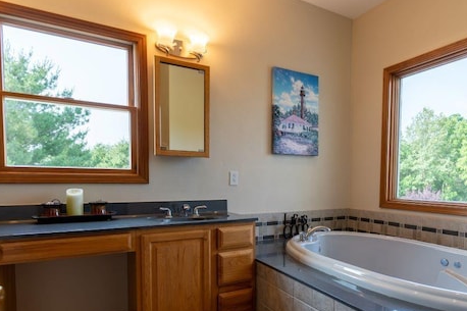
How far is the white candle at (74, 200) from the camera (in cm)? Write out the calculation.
Edge pixels: (74, 188), (74, 215)
Actual size ≈ 17.2 cm
Apparent size = 215 − 188 = 27 px
Focal length ≈ 310 px
Depth = focal length × actual size ÷ apparent size = 310 × 17.2 ÷ 27 = 197.5 cm
